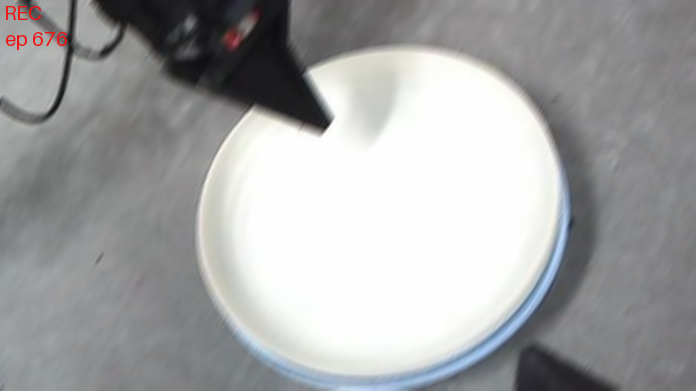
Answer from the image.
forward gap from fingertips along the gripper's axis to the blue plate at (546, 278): 206 millimetres
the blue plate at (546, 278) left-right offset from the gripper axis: Right by 142 millimetres
